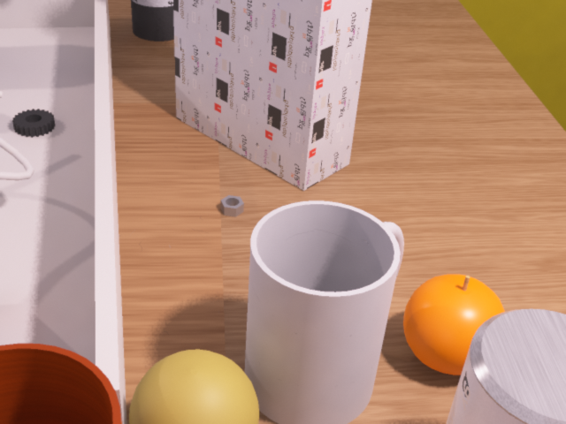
Seen from the camera, which is farther off, the mug seen at (x=312, y=330) or the nut seen at (x=232, y=206)?
Options: the nut | the mug
Answer: the nut
How far does the camera sit from the point at (x=241, y=293)?
Options: 507 mm | 897 mm
Answer: 507 mm
Depth reading at the gear seen at (x=34, y=123)?
Options: 341 mm | 646 mm
Answer: 646 mm
does the point at (x=2, y=336) sit further than 250 mm away from the lens
Options: No | Yes
Answer: Yes
How far off is the point at (x=475, y=48) from whoever took this picture?
Options: 867 mm | 1227 mm
Answer: 867 mm
